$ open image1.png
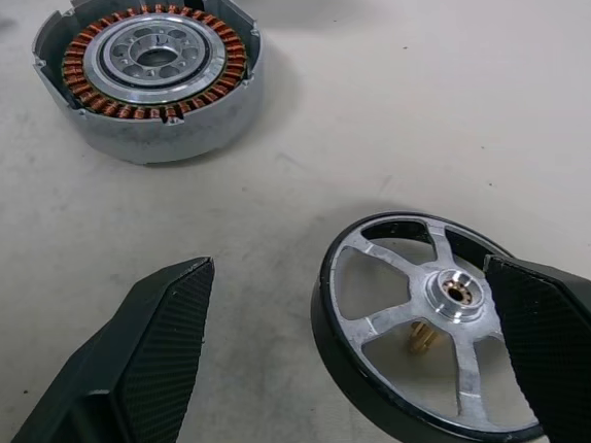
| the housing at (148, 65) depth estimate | 173 millimetres |
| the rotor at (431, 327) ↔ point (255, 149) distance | 103 millimetres |
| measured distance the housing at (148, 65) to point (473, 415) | 173 millimetres |
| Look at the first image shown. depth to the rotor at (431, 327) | 115 millimetres |
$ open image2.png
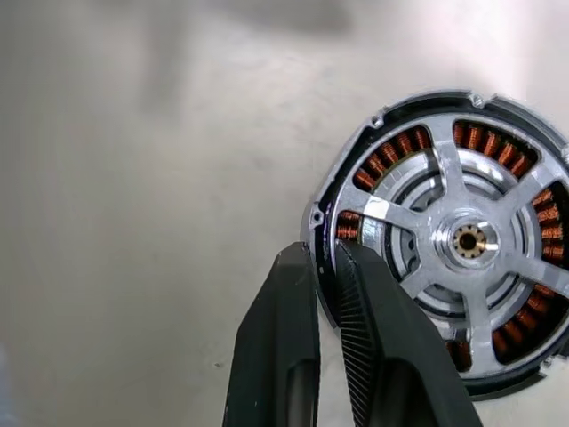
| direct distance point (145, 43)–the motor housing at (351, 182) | 106 millimetres |
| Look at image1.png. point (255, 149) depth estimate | 176 millimetres |
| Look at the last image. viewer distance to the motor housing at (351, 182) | 106 millimetres |
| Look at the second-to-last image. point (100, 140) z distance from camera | 158 millimetres |
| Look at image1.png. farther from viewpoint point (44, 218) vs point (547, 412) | point (44, 218) |
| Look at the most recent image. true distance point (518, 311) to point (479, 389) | 27 millimetres |
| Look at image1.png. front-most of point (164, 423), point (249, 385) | point (164, 423) |
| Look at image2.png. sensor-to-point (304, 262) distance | 80 millimetres |
